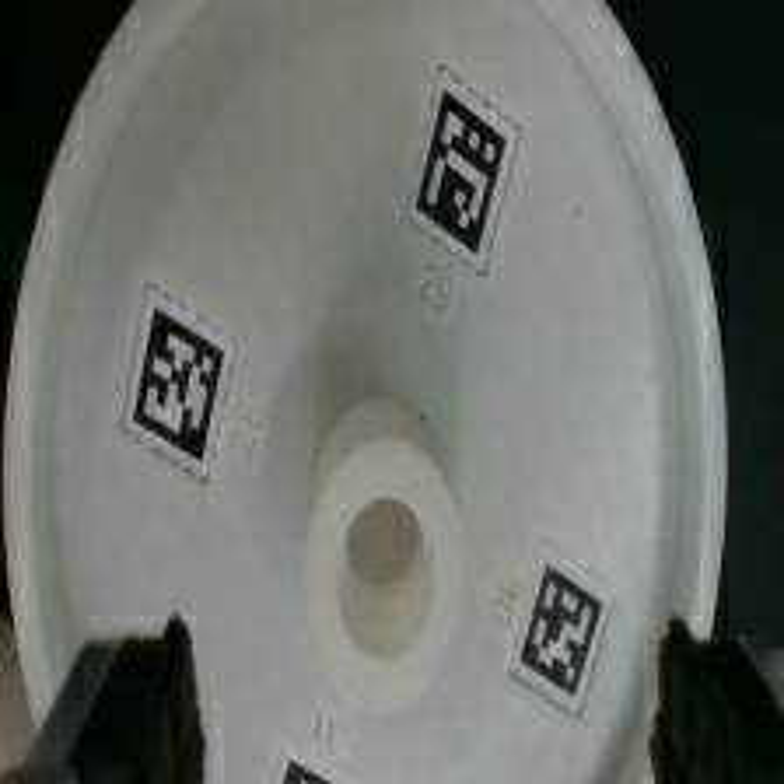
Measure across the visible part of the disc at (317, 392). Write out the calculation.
True span ≈ 18.9 cm
Edges: (12, 392), (722, 392)
Span in the image = 722 − 12 = 710 px
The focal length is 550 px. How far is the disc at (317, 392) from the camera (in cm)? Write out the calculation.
Depth = focal length × true span ÷ span in the image = 550 × 18.9 ÷ 710 = 14.6 cm
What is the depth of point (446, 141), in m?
0.155
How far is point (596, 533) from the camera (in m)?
0.175
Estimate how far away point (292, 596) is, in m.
0.170
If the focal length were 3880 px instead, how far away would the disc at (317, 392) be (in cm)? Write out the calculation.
Depth = focal length × true span ÷ span in the image = 3880 × 18.9 ÷ 710 = 103.3 cm
